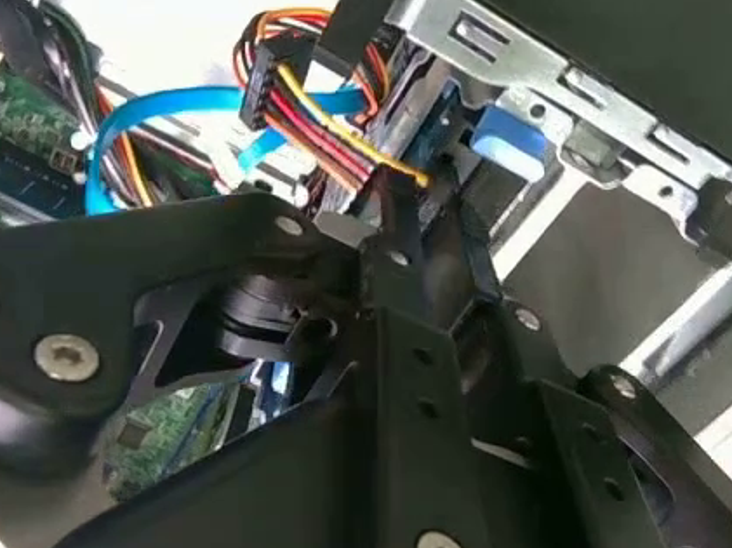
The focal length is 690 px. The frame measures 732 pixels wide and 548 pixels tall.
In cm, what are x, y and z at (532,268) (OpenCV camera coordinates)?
(7.3, -0.2, 30.2)

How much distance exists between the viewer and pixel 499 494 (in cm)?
8.9

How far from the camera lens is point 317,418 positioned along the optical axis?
0.284 ft

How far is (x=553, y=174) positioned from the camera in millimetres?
162

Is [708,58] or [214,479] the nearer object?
[214,479]

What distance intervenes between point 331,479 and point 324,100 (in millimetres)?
142

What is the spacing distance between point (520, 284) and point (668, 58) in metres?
0.189

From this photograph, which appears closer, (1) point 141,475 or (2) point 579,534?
(2) point 579,534

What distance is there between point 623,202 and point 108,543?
0.730ft

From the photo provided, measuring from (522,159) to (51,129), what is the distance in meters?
0.247

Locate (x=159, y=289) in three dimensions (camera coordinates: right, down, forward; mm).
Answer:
(-27, 2, 89)

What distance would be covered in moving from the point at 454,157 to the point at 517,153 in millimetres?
18

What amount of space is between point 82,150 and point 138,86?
0.128ft

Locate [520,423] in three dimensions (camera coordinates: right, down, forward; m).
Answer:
(0.023, 0.023, 0.104)

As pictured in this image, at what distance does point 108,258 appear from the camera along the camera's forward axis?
0.088m

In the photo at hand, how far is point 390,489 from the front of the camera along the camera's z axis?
7.1 cm

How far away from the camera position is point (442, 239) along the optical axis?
151mm

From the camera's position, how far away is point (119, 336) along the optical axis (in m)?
0.078

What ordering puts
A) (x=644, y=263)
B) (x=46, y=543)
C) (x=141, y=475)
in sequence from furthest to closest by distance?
(x=141, y=475) > (x=644, y=263) > (x=46, y=543)

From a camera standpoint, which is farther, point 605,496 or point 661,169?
point 661,169

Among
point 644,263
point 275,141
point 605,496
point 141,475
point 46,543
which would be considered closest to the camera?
point 46,543

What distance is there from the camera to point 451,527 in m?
0.070

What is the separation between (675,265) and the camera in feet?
0.592
